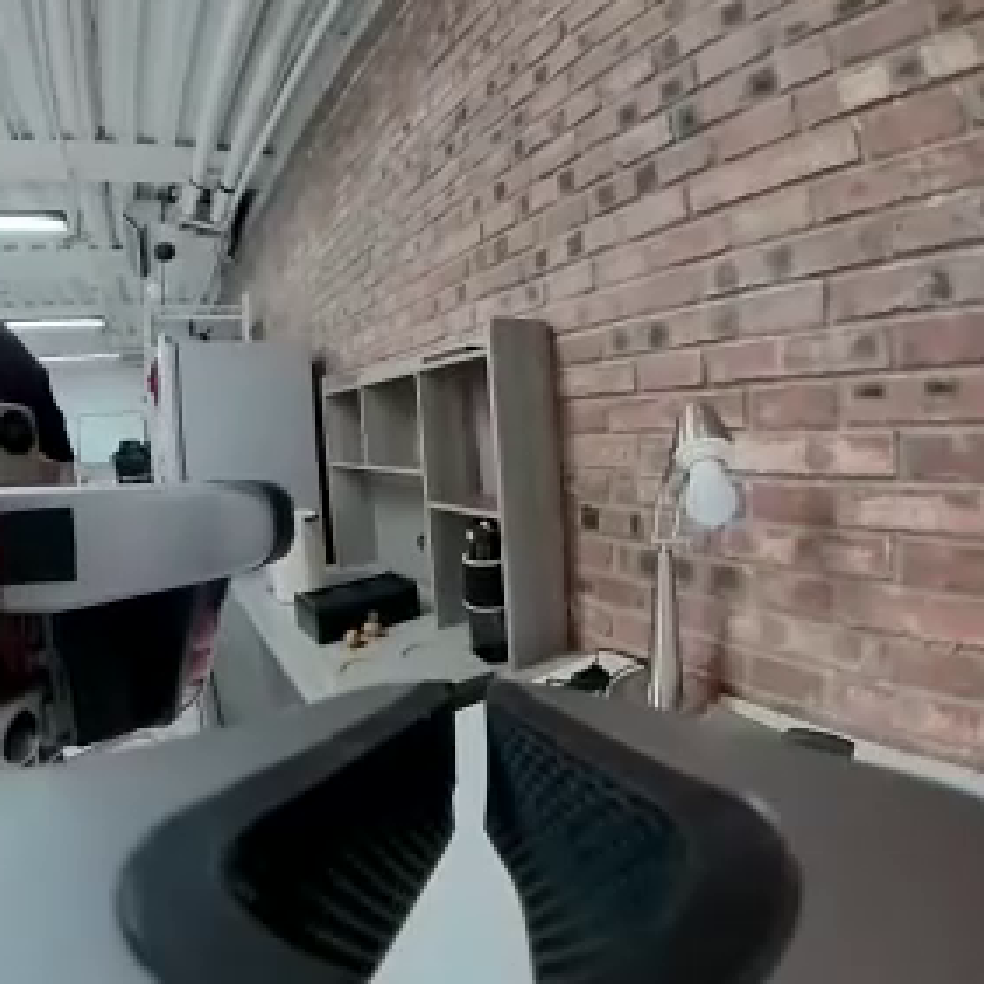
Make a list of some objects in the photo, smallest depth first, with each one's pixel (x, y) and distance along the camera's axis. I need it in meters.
- white desk lamp: [698, 481], 0.483 m
- black bottle: [481, 555], 0.911 m
- black box: [327, 614], 1.049 m
- grey wooden shelf unit: [425, 449], 1.083 m

